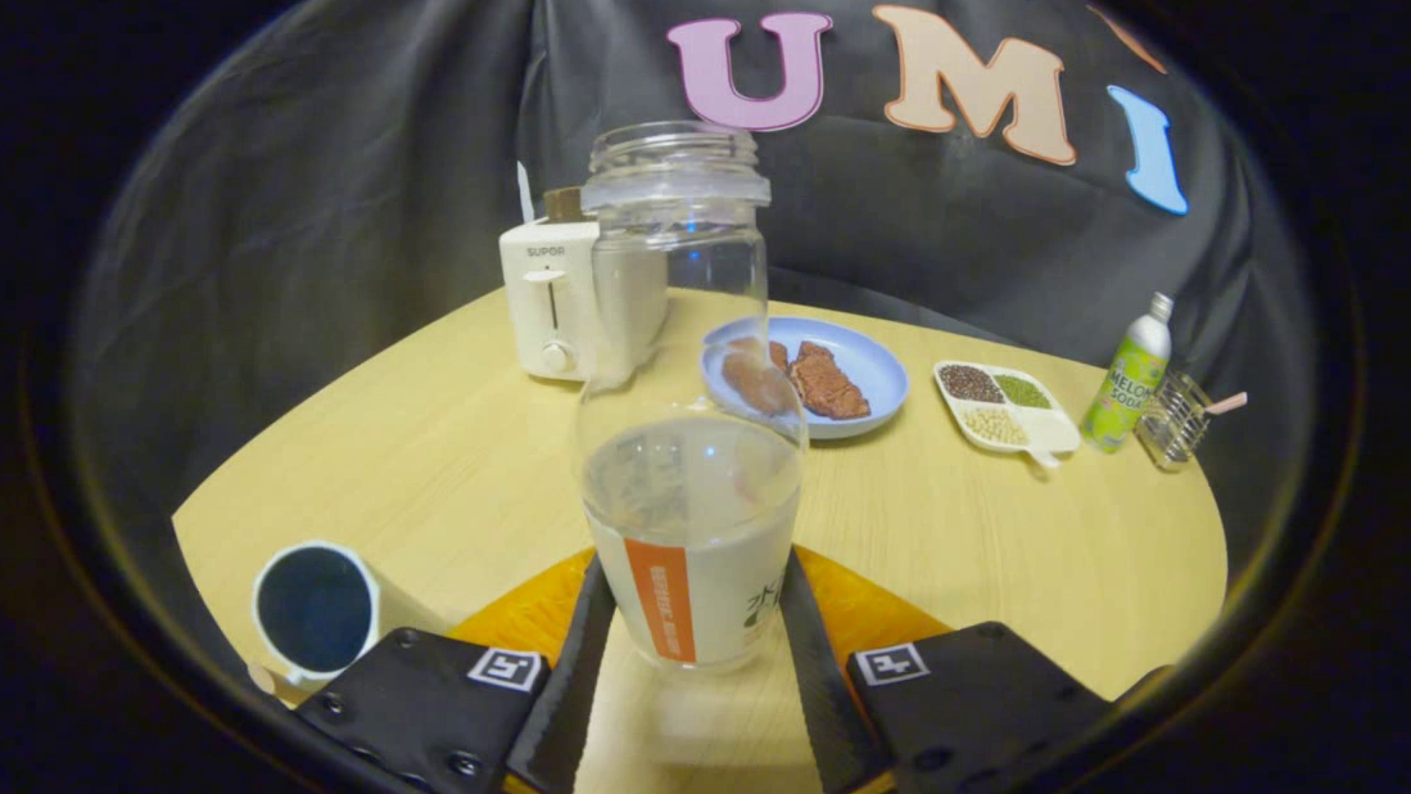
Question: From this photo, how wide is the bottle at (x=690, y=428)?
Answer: around 2.0 inches

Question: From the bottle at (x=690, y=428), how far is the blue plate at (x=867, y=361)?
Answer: around 14.9 inches

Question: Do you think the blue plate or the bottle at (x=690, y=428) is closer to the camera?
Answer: the bottle

